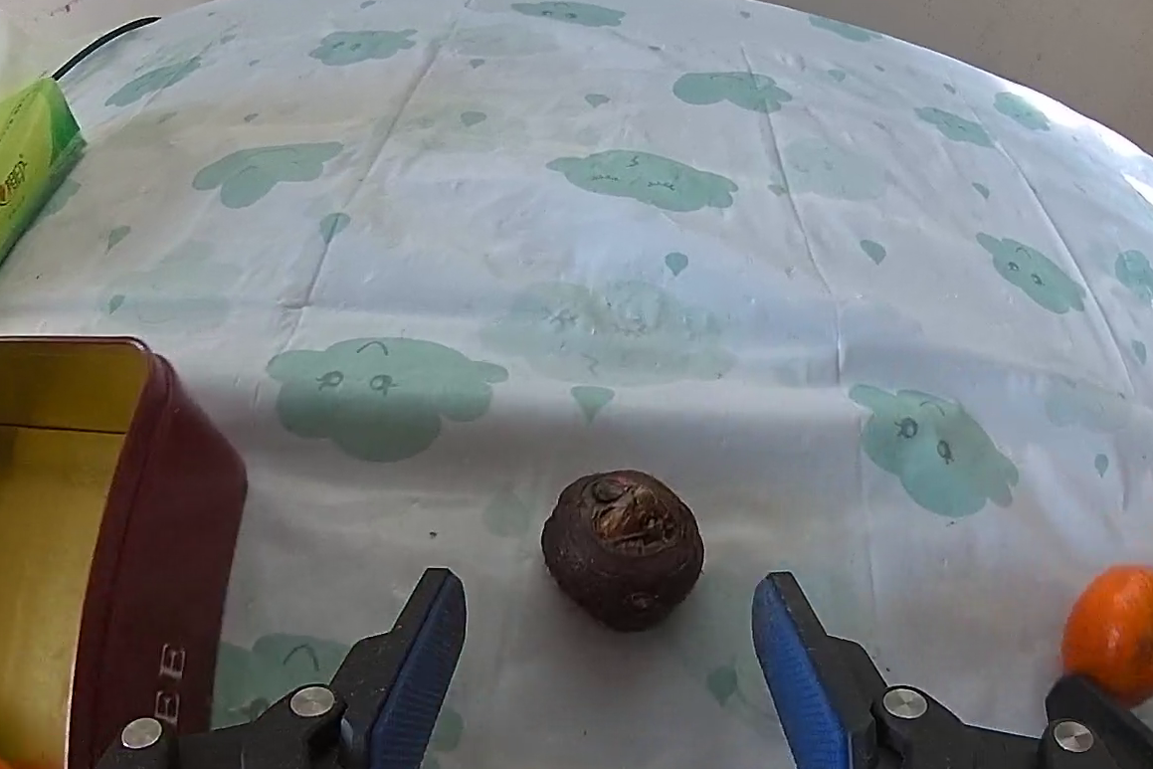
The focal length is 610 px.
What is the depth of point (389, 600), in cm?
13.4
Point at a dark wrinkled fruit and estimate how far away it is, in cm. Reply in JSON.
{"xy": [623, 545], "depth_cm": 12.6}
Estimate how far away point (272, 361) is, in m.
0.16
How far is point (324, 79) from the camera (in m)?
0.25
